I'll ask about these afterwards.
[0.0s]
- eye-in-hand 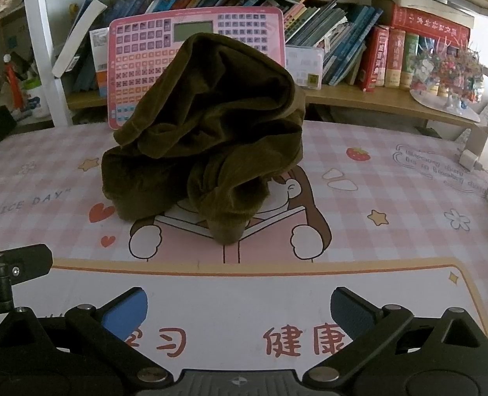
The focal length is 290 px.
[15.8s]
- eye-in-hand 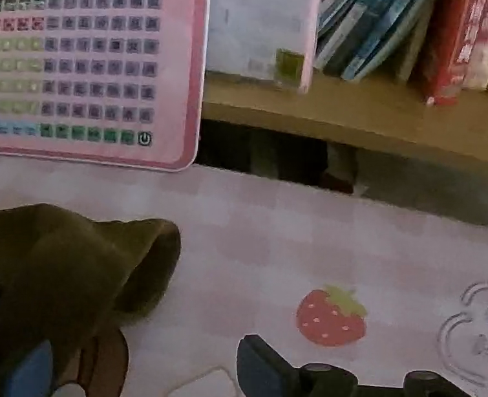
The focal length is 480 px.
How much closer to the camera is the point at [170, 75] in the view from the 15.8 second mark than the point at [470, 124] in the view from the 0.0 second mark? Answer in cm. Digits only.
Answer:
17.3
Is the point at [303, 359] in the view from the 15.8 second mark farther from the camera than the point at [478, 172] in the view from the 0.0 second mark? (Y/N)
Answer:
N.
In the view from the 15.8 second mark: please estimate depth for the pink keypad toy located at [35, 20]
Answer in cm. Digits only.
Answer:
30.8
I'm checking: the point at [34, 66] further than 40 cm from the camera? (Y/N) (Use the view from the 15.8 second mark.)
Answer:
N.
